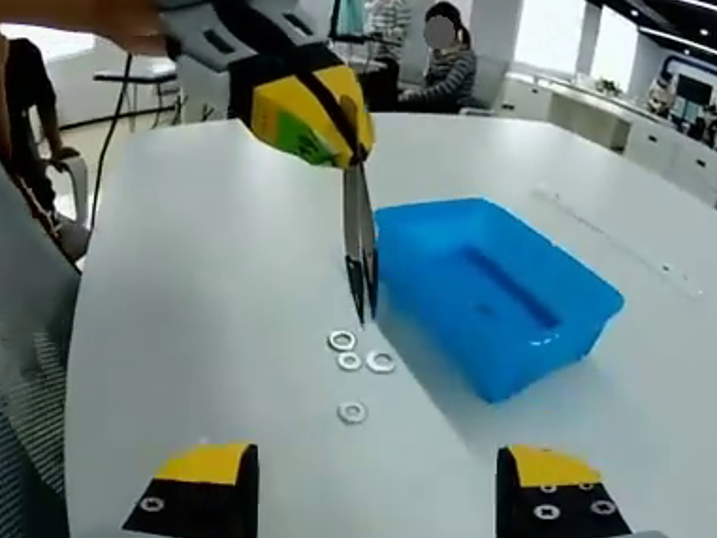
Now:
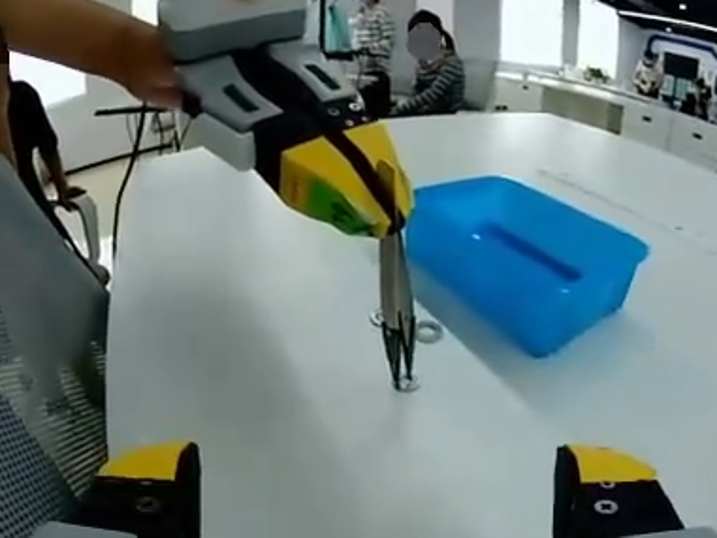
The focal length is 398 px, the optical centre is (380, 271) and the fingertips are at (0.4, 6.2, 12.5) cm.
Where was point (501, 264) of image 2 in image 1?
[470, 296]
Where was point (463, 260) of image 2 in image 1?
[432, 288]
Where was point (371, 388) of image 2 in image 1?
[316, 417]
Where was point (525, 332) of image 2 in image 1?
[482, 373]
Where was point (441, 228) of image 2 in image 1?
[412, 254]
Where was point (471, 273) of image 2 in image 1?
[437, 304]
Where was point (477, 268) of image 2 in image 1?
[444, 298]
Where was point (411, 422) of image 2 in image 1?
[353, 457]
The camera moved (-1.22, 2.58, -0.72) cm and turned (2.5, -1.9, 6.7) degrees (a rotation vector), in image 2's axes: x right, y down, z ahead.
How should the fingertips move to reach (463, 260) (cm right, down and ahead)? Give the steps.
Match in image 1: (432, 288)
Lens distortion: small
Without the rotation = (432, 288) rotated by (-2.5, 1.9, -6.7) degrees = (448, 299)
Shift in y = 299 − 260 = 39 px
Pixels from centre = 299 − 271 = 28 px
Depth = (focal length × move down − pixels from centre × move ahead) ÷ shift = (398 × 2.58 − 28 × (-0.72)) ÷ 39 = (1026.84 − (-20.16)) ÷ 39 = 1047 ÷ 39 = 26.8 cm
Right of the camera = (x − centre x) × depth ÷ focal length = (463 − 380) × 26.8 ÷ 398 = 5.6 cm
Down from the camera = (y − centre y) × depth ÷ focal length = (260 − 271) × 26.8 ÷ 398 = -0.7 cm
From the fingertips = (right, down, depth) − fingertips = (5.6, -0.7, 26.8) − (0.4, 6.2, 12.5) = (5.2, -6.9, 14.3) cm
Is that point where the fingertips would close? no
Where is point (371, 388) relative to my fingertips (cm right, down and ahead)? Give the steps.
Match in image 1: (316, 417)
Lens distortion: too large to triangulate
Depth ≈ 20.8 cm
Right of the camera ≈ -0.5 cm
Down from the camera ≈ 6.3 cm
From the fingertips = (right, down, depth) − fingertips = (-0.5, 6.3, 20.8) − (0.4, 6.2, 12.5) = (-0.9, 0.1, 8.3) cm
Is that point where the fingertips would close? no
